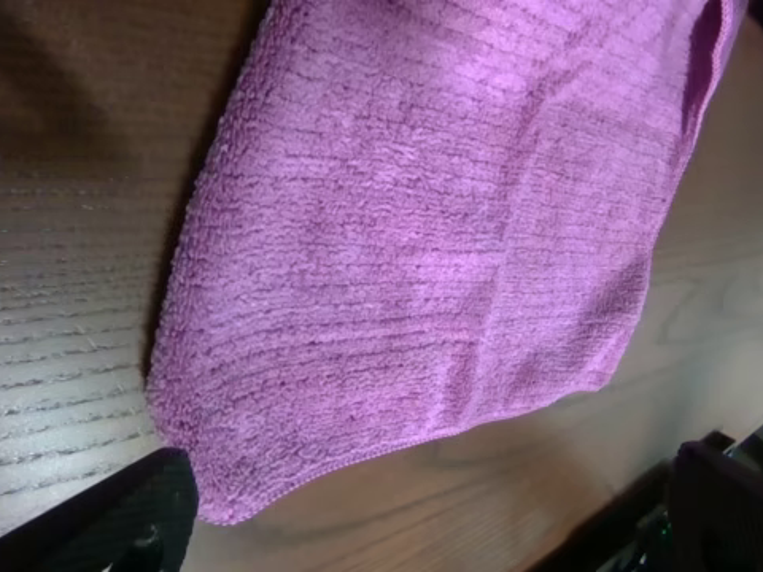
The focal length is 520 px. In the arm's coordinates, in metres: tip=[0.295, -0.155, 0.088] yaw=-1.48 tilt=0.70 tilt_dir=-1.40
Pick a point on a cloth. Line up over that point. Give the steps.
Cloth: at (437, 183)
Spot straight below the gripper: (221, 297)
Error right in the image ≈ 0.090 m
Error up in the image ≈ 0.025 m
Image right, in the arm's axes = (cos(yaw), sin(yaw)) = (cos(-1.48), sin(-1.48)) = (0.091, -0.996)
Image up, in the arm's axes = (-sin(yaw), cos(yaw)) = (0.996, 0.091)
Move = error right × image right + error up × image up = 0.090 × (0.091, -0.996) + 0.025 × (0.996, 0.091) = (0.033, -0.087) m
Goal = tip + move = (0.295, -0.155) + (0.033, -0.087) = (0.328, -0.242) m
Distance to move = √(0.033² + (-0.087)²) = 0.093 m
Lined up already (within 0.02 m)? 0.093 ≥ 0.02, so no
